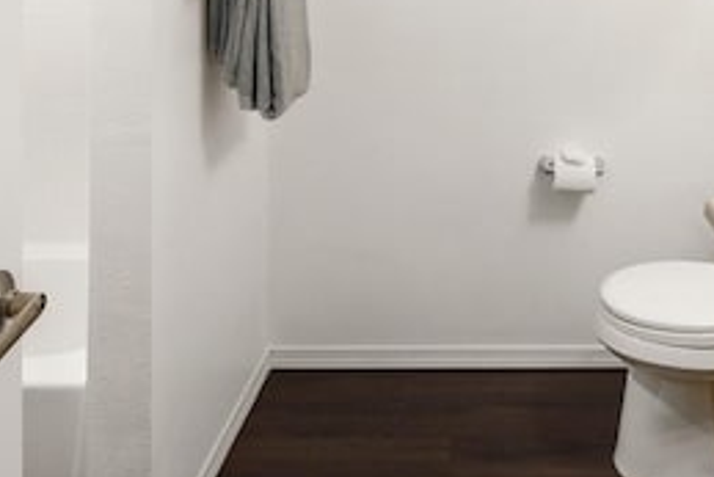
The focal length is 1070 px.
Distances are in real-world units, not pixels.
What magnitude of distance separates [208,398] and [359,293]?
0.88 meters

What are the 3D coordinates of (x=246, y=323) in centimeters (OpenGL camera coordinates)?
(-32, -25, -324)

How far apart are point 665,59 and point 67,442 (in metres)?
2.08

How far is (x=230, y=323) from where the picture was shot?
3.03 m

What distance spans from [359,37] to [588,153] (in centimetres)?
83

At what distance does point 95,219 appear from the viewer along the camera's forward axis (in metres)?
2.29

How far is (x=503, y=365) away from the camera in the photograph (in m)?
3.55

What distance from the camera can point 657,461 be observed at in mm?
2643

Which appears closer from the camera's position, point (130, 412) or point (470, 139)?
point (130, 412)

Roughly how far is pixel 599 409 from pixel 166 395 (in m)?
1.37

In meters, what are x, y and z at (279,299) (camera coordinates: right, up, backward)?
(-0.24, -0.19, -3.59)

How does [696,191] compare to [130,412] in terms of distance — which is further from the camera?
[696,191]

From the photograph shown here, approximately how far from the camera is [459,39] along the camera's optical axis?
3.38 meters

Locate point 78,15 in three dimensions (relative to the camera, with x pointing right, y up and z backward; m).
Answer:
(-0.78, 0.64, -3.09)

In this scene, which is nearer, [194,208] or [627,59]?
[194,208]

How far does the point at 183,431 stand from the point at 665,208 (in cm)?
171

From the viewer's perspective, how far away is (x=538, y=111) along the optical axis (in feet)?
11.1

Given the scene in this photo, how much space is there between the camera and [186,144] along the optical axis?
251 centimetres

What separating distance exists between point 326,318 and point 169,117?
53.9 inches

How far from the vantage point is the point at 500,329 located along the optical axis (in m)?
3.54

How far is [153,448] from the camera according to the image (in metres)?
2.35
